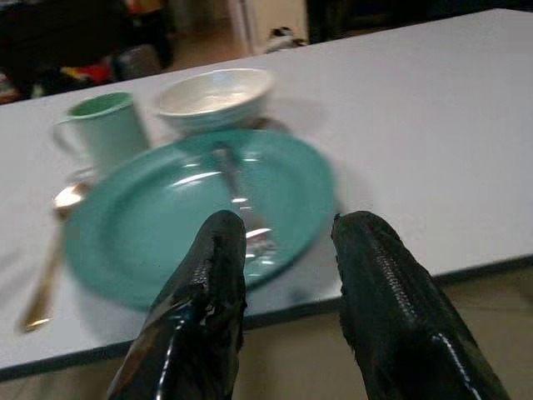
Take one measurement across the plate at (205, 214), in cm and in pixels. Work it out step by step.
Actual size ≈ 21.3 cm
Edge pixels: (64, 240), (333, 192)
Apparent size = sqrt((333 - 64)^2 + (240 - 192)^2) = 273 px
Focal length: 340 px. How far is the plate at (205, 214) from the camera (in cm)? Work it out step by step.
Depth = focal length * actual size / apparent size = 340 * 21.3 / 273 = 26.5 cm
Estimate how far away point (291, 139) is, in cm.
32.8
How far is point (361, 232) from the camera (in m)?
0.082
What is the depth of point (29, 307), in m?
0.253
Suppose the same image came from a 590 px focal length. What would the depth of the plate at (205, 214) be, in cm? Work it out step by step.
Depth = focal length * actual size / apparent size = 590 * 21.3 / 273 = 46.0 cm
